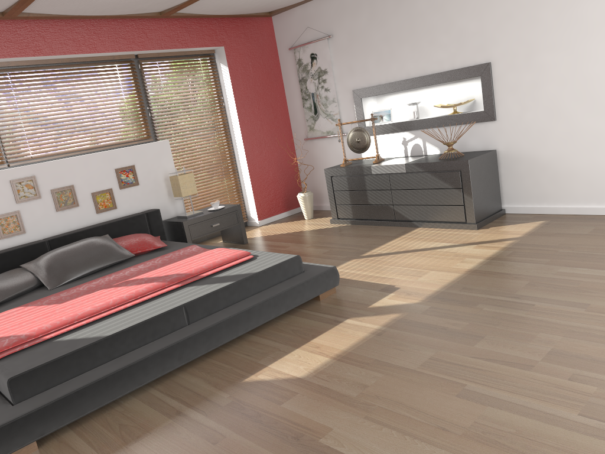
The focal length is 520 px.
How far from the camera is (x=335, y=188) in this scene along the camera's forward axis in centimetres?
559

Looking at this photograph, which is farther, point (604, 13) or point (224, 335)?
point (604, 13)

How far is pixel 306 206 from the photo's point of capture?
6136 mm

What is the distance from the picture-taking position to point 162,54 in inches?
219

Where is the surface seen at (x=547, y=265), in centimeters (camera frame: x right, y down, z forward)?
(159, 25, 339)

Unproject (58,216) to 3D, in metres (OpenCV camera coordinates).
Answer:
(-2.16, -0.10, 4.65)

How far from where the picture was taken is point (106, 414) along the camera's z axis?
2.51 metres

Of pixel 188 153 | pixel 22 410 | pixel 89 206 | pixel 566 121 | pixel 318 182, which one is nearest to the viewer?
pixel 22 410

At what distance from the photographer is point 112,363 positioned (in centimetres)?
261

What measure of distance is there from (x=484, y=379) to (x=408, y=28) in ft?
12.7

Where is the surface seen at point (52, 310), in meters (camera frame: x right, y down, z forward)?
(-1.47, 0.49, 3.09)

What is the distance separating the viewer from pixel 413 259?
4.02m

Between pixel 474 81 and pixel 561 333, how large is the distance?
10.5ft

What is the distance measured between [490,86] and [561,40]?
26.4 inches

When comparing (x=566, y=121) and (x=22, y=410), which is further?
(x=566, y=121)

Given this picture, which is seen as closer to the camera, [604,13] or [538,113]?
[604,13]

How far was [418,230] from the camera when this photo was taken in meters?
4.82

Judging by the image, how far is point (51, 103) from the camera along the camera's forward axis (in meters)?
4.83

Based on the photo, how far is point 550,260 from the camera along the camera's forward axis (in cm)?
347

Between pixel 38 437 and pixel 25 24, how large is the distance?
145 inches

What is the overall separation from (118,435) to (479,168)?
352 cm

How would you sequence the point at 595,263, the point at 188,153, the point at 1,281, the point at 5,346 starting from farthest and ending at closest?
the point at 188,153
the point at 1,281
the point at 595,263
the point at 5,346

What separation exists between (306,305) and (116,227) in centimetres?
227
